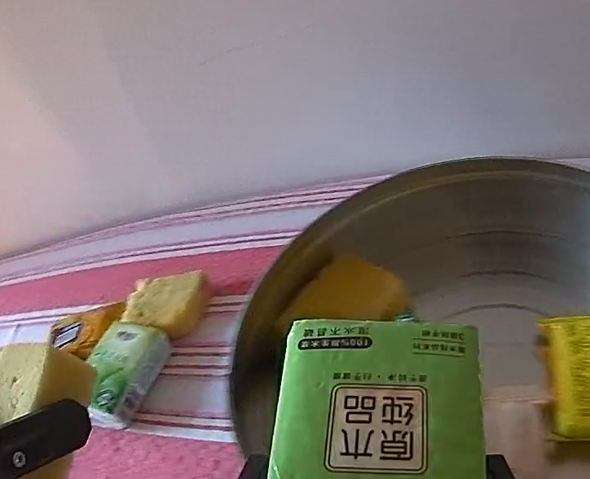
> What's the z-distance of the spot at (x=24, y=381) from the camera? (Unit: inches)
The camera is 6.1 inches from the spot at (x=24, y=381).
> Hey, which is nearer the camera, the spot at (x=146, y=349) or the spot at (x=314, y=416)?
The spot at (x=314, y=416) is closer to the camera.
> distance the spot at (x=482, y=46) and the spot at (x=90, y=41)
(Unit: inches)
About 12.6 inches, straight-line.
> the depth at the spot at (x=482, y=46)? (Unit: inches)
It's roughly 13.4 inches from the lens.
